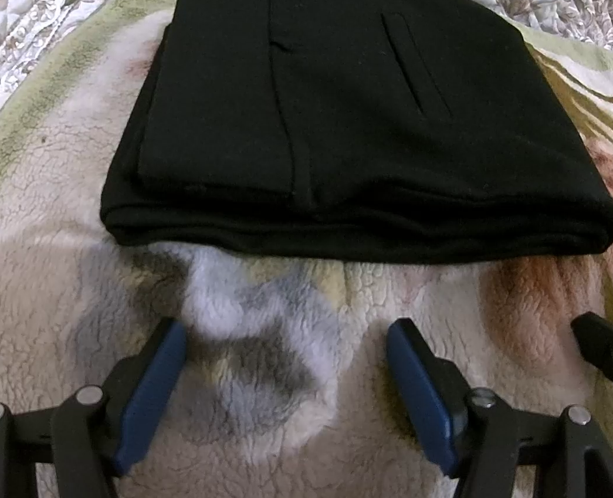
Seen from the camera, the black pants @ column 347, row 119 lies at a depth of 13.4 cm.
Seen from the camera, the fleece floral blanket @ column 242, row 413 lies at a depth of 10.1 cm.
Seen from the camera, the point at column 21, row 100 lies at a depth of 14.7 cm.
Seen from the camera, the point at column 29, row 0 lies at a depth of 18.6 cm.
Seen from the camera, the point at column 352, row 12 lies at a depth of 16.6 cm.
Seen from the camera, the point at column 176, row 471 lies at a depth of 8.7 cm.
